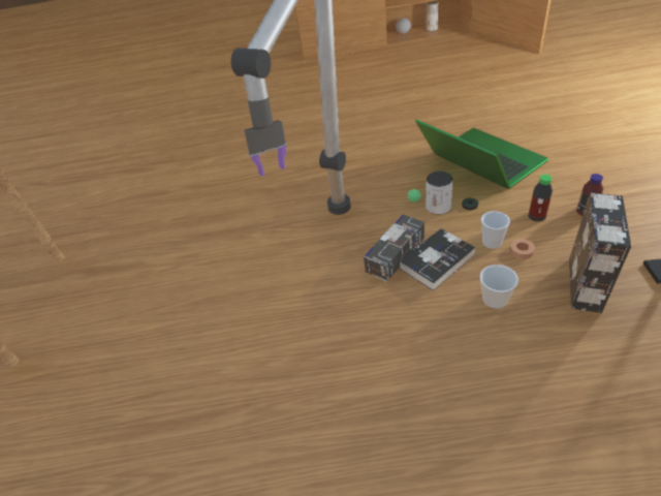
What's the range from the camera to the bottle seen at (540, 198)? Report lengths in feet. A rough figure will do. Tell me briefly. Close to 4 feet.
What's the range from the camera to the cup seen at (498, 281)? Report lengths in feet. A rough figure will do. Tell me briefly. Close to 4 feet.
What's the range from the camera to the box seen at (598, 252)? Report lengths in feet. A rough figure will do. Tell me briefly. Close to 3 feet.
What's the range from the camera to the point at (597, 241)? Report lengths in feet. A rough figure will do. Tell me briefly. Close to 3 feet.
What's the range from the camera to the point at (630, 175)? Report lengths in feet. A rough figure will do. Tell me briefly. Close to 5 feet.
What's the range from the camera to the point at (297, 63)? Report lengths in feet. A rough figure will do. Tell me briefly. Close to 8 feet.
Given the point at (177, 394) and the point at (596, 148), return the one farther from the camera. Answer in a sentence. The point at (596, 148) lies farther out.
